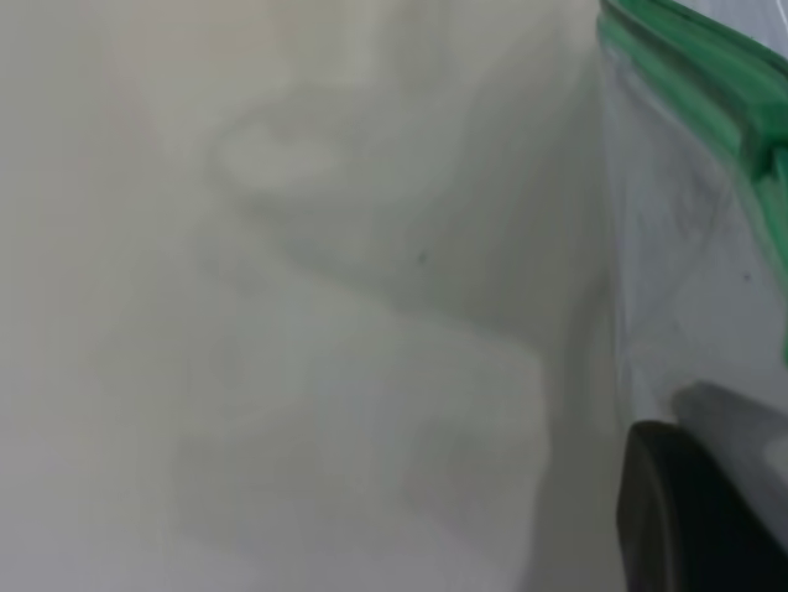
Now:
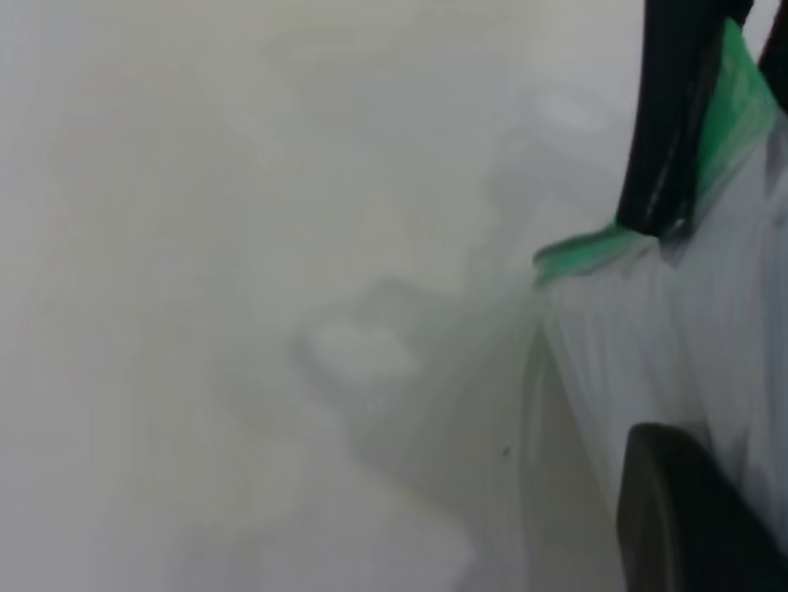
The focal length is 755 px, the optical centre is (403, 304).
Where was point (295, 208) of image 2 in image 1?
[155, 62]
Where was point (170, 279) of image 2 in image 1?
[38, 174]
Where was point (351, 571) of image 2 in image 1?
[295, 425]
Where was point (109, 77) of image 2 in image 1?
out of view
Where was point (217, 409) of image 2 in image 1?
[122, 299]
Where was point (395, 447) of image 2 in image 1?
[315, 294]
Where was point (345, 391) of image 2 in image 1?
[253, 250]
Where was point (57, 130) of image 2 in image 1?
out of view
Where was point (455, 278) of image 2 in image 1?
[346, 99]
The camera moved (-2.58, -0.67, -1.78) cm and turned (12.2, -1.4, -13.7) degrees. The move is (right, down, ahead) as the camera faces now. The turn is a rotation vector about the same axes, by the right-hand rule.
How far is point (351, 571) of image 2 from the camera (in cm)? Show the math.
Match in image 1: (295, 425)
Lens distortion: small
With the camera's turn undone = (295, 425) rotated by (-12.2, 1.4, 13.7) degrees = (262, 567)
Disparity in x = 262 - 351 = -89 px
Pixels from centre = 262 - 403 = -141 px
Depth = (focal length * move right - pixels from centre * move ahead) / disparity = (755 * (-2.58) - (-141) * (-1.78)) / (-89) = (-1947.9 - 250.98) / (-89) = -2198.88 / (-89) = 24.7 cm
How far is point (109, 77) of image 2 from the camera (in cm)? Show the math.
Match in image 1: out of view, so can't triangulate
Depth by eye ~ 42.1 cm
